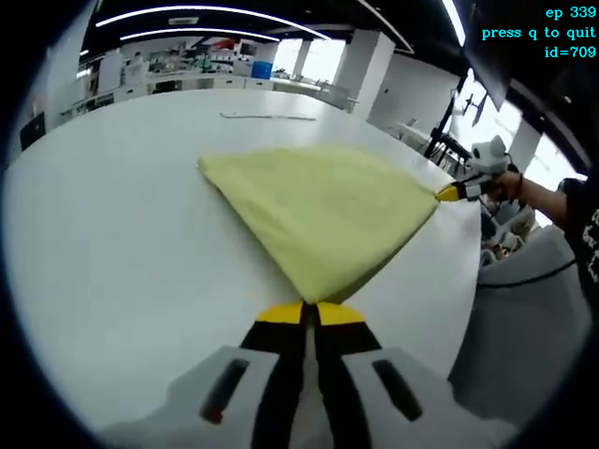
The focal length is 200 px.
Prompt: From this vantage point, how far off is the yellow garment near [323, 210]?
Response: 21 cm.

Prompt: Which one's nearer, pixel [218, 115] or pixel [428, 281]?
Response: Pixel [428, 281].

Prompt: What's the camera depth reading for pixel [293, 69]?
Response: 518 cm.

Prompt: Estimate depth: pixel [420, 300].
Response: 16 cm.

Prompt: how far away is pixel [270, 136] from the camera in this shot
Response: 36 cm.

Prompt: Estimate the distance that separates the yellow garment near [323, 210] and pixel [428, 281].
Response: 14 cm.

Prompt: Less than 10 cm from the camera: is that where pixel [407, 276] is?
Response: No.

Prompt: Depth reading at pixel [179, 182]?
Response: 19 cm.

